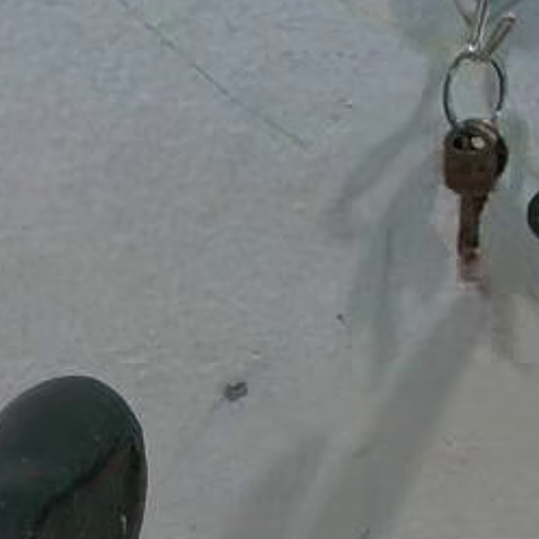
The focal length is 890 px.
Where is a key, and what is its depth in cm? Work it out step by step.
Location: (474, 148)
Endpoints: (475, 120), (475, 279)
Apparent size = 279 - 120 = 159 px
Physical size ≈ 5.1 cm
Depth = focal length × physical size / apparent size = 890 × 5.1 / 159 = 28.5 cm
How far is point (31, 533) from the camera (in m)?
0.070
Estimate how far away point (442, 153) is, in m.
0.274
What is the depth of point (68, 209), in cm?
24.5
